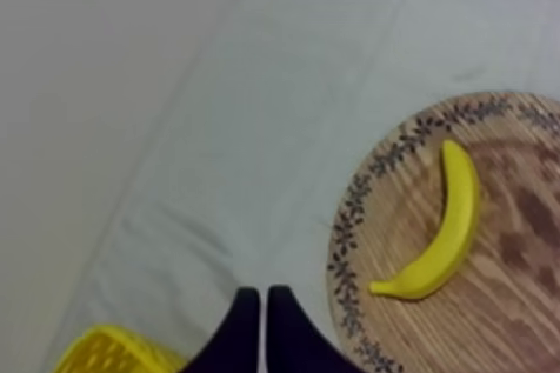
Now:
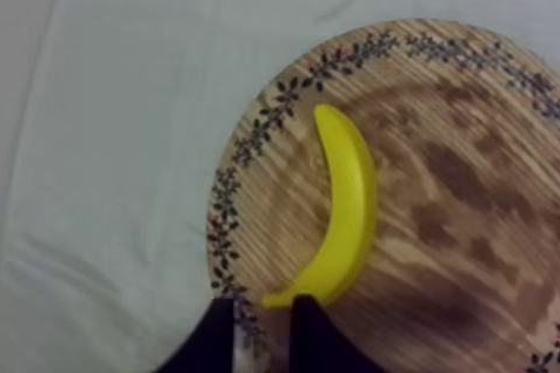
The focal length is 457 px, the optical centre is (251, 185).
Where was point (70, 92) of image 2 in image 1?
[229, 87]
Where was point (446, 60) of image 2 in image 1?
[544, 127]
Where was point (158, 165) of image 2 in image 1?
[299, 163]
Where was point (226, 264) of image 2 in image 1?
[345, 251]
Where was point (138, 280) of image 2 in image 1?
[254, 255]
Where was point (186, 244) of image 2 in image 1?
[308, 231]
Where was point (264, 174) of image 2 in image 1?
[392, 186]
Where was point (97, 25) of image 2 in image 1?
[265, 40]
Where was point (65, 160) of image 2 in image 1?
[210, 142]
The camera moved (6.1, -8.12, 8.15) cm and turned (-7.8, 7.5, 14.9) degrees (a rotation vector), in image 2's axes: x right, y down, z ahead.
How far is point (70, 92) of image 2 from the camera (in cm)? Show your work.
Same point in image 1: (229, 87)
Lens distortion: too large to triangulate
Depth ≈ 49.4 cm
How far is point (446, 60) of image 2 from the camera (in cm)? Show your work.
Same point in image 1: (544, 127)
Lens distortion: too large to triangulate
Depth ≈ 32.7 cm
